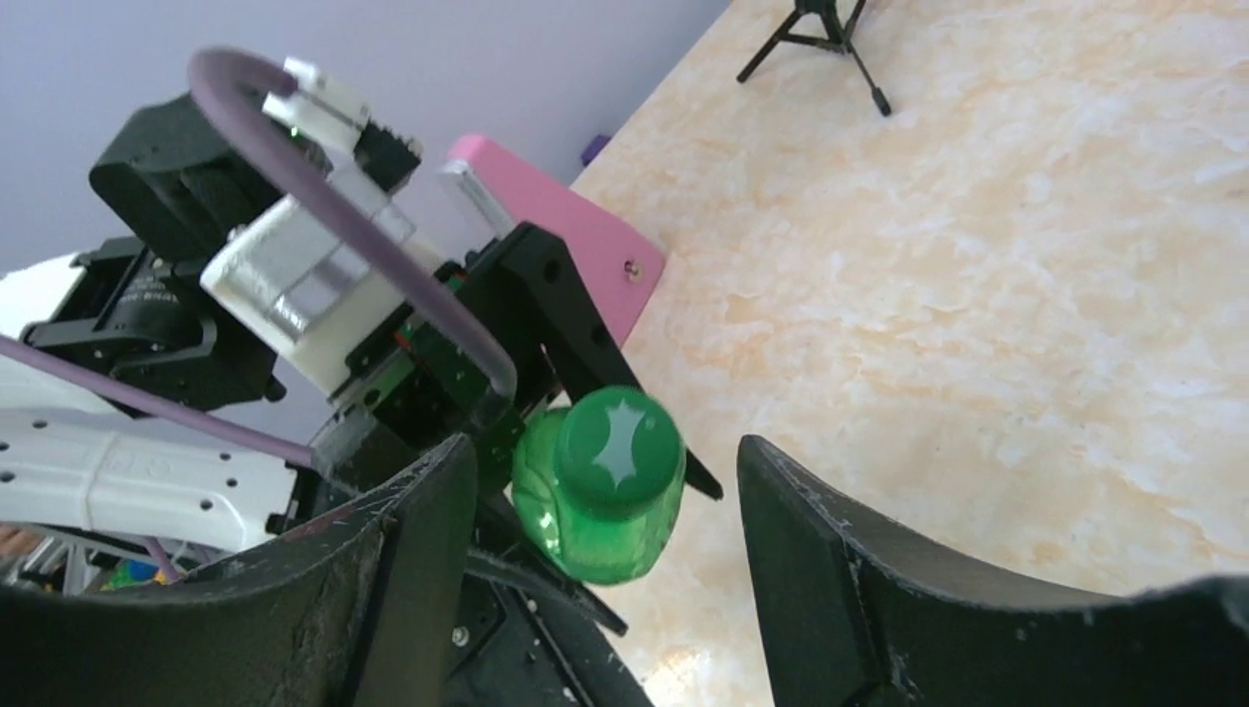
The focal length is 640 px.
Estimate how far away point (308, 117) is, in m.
0.154
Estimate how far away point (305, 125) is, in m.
0.153
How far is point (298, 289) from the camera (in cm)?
15.1
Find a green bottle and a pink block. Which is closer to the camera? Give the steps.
Green bottle: at (600, 449), depth ≈ 14.8 cm
Pink block: at (617, 258), depth ≈ 54.1 cm
Depths: 14.8 < 54.1
Closer to the camera: green bottle
